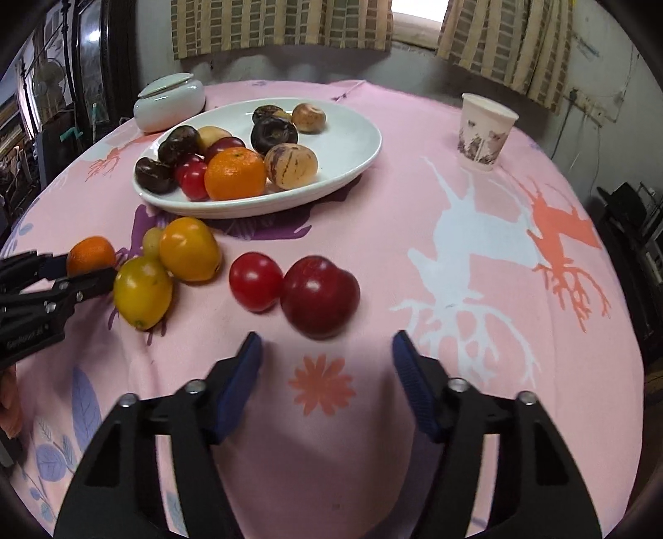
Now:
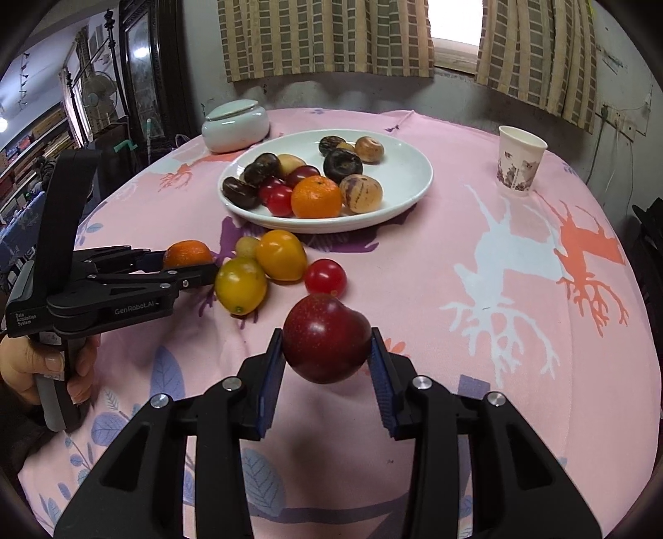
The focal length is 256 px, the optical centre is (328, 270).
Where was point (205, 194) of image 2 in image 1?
[127, 180]
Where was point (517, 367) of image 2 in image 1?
[492, 379]
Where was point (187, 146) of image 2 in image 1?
[122, 129]
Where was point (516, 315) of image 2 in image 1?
[487, 313]
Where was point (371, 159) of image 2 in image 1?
[309, 128]
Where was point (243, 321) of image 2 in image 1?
[150, 335]
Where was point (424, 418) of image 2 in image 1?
on the gripper
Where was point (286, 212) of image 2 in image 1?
[202, 194]
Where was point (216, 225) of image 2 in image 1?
[131, 215]
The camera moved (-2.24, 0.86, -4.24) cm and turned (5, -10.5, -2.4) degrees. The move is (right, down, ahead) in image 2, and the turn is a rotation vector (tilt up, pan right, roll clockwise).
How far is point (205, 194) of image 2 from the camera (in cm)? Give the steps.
Match in image 1: (127, 180)
Lens distortion: too large to triangulate
Depth by eye ≈ 31.5 cm
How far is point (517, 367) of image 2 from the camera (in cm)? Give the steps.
Match in image 1: (492, 379)
Lens distortion: too large to triangulate
Depth by eye ≈ 13.2 cm
